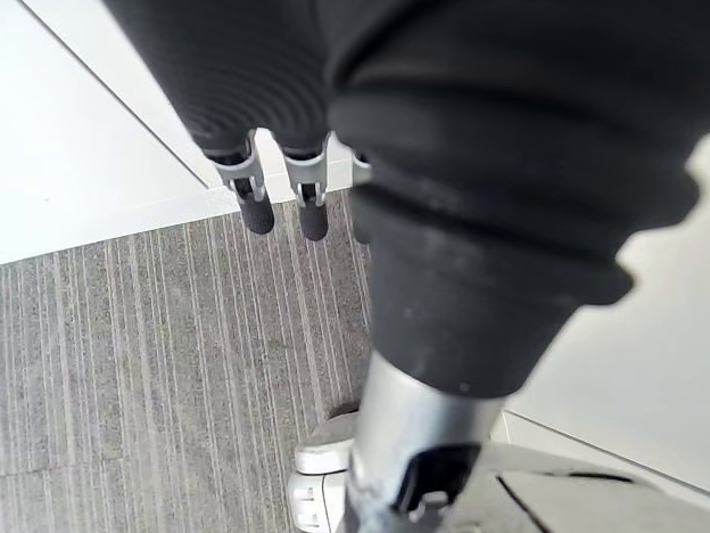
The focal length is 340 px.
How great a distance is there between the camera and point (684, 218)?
2.34 inches

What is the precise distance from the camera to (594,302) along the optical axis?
0.184ft

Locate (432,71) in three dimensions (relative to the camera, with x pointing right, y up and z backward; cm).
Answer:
(1.1, 2.7, -4.7)

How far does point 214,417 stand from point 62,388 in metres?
0.289

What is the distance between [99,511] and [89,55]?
2.223ft

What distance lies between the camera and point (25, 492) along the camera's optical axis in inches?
22.87

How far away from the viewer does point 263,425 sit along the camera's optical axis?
0.578 m

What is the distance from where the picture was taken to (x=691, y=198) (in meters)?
0.057

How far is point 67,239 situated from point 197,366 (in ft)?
1.111

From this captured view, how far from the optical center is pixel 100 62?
33.0 centimetres

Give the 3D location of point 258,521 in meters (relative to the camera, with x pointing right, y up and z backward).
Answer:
(-0.155, -0.412, -0.546)

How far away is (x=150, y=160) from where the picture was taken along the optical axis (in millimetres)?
478

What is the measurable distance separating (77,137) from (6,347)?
0.501 metres

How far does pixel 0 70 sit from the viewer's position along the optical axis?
0.314 meters

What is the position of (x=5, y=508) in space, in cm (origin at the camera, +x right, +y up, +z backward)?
(-61.1, -42.2, -57.7)

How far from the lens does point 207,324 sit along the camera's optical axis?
62.4 centimetres

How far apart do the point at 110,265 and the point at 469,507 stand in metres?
0.762

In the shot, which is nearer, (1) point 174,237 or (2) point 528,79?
(2) point 528,79

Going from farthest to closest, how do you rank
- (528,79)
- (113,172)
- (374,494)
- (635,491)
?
1. (113,172)
2. (635,491)
3. (374,494)
4. (528,79)

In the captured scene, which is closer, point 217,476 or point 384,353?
point 384,353

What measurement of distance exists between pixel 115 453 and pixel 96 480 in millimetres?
52

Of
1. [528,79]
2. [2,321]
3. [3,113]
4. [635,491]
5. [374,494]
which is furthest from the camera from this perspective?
[2,321]

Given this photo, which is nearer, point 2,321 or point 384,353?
point 384,353
